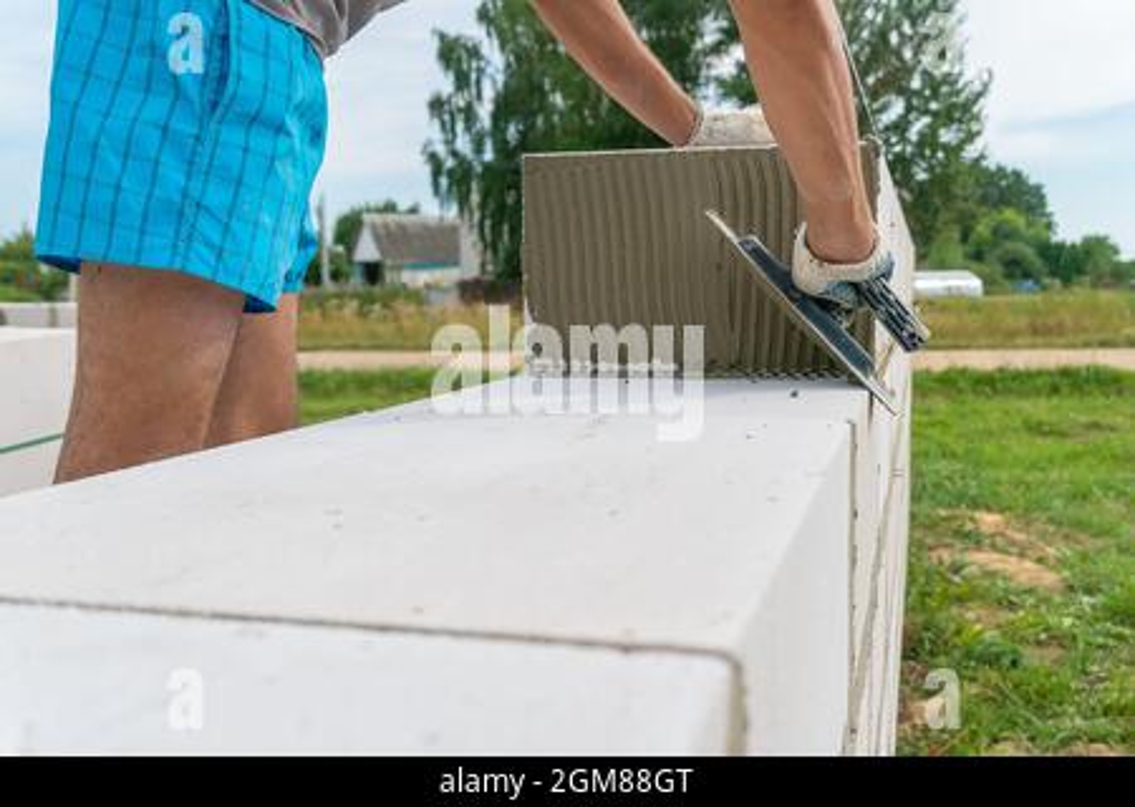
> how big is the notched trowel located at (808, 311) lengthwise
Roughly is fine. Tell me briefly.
Around 0.3 m, longest side.
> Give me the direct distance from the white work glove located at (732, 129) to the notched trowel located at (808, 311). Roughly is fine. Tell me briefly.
Approximately 0.3 m.
